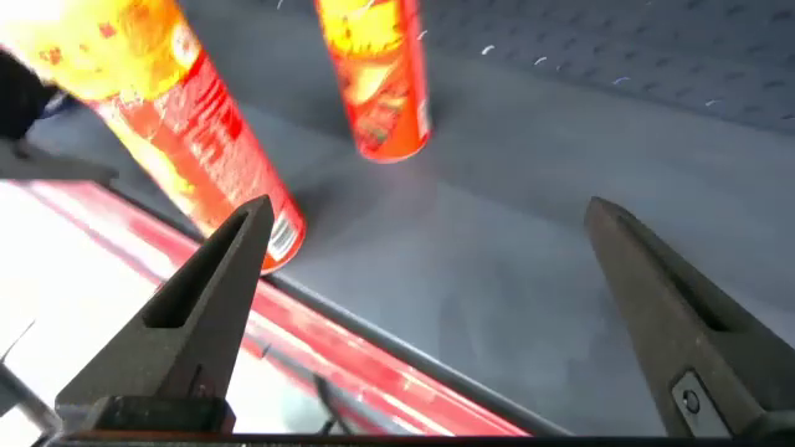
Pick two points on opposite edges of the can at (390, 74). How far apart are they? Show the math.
True size ~ 6.3 cm
Edges: (340, 83), (424, 69)
Size in the image = sqrt((424 - 340)**2 + (83 - 69)**2) = 85 px
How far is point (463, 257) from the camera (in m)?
0.295
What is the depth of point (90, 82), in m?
0.165
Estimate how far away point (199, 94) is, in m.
0.194
